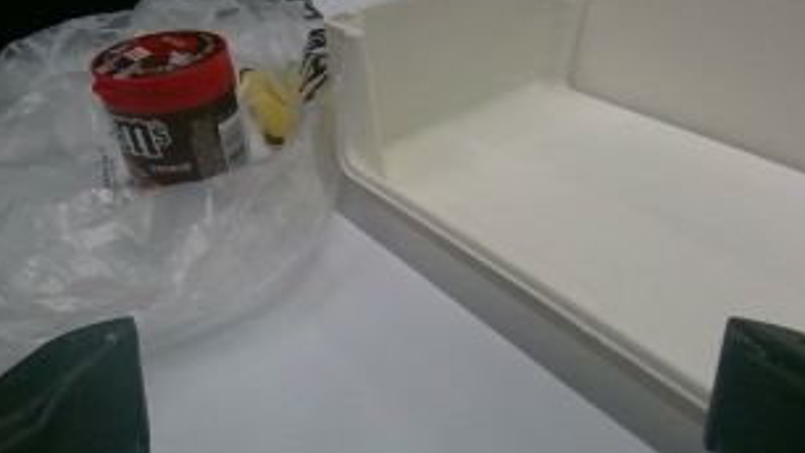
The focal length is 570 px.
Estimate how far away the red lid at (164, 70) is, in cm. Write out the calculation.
True span: about 6.1 cm
Opposite edges: (95, 85), (229, 58)
Span in the image = sqrt((229 - 95)^2 + (85 - 58)^2) = 137 px
Depth = focal length * true span / span in the image = 570 * 6.1 / 137 = 25.4 cm
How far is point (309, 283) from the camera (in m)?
0.254
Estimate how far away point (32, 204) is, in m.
0.240
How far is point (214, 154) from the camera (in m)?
0.278
